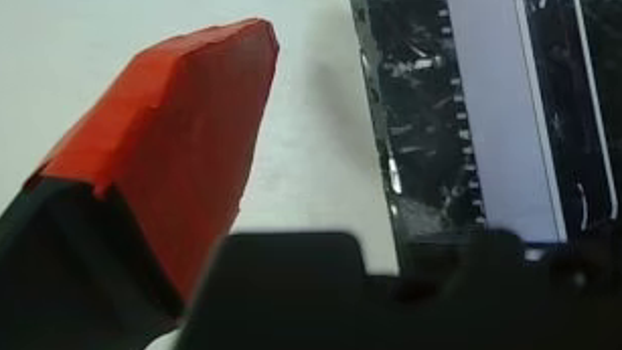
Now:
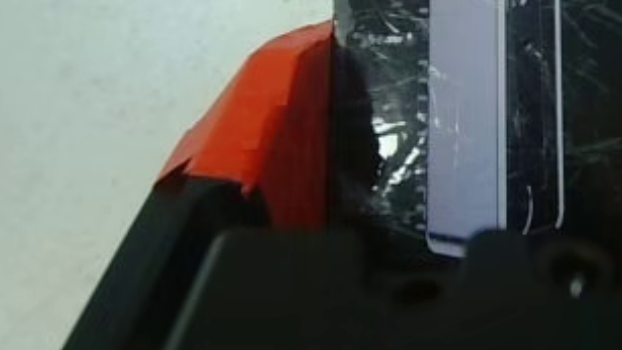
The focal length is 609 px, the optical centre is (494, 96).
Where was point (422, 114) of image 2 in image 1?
moved
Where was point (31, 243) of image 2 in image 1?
out of view
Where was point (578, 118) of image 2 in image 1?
moved
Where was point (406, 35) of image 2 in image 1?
moved
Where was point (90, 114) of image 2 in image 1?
out of view
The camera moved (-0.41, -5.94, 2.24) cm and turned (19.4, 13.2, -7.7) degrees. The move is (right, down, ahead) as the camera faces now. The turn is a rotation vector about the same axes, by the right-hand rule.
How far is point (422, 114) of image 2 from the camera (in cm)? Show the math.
In image 1: it moved, so can't triangulate
Estimated depth ~ 11.1 cm
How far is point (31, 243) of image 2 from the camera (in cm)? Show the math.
In image 1: out of view, so can't triangulate
Estimated depth ~ 10.9 cm
